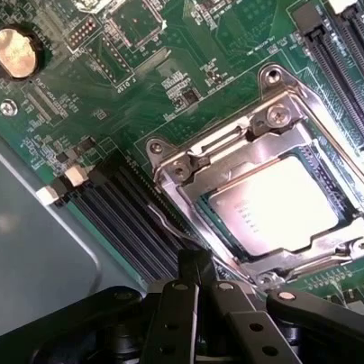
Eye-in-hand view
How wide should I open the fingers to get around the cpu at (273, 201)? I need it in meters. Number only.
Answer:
0.042
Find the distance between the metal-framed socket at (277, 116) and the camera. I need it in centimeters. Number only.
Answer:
13.3
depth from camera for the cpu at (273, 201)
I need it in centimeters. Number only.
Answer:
14.7
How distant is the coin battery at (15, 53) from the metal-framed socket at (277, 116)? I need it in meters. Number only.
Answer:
0.107
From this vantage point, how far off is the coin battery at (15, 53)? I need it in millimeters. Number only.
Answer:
144
